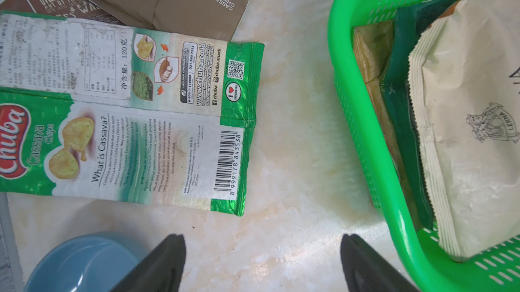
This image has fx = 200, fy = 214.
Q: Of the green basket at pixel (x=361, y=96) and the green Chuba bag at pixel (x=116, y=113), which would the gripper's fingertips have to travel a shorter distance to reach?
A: green basket
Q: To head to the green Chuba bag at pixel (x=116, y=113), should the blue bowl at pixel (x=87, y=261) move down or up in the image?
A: up
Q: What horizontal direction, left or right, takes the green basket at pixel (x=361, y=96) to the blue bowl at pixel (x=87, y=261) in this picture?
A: left
